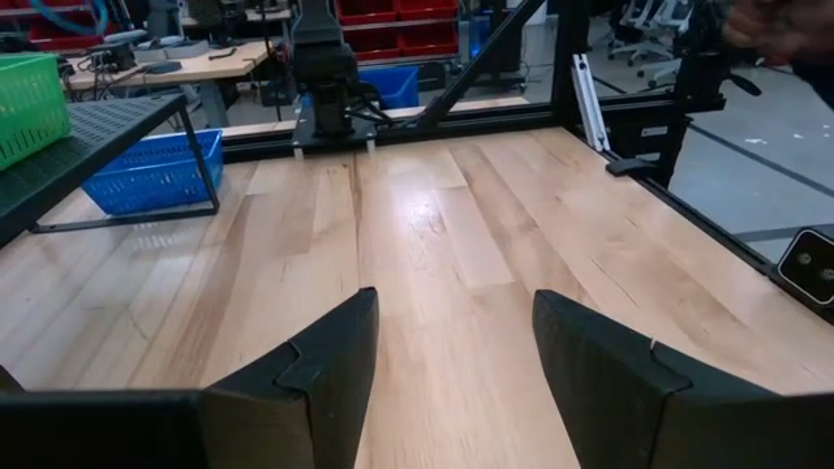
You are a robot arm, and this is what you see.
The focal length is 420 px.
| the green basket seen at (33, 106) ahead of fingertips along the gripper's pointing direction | 8 in |
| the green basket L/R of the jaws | Left |
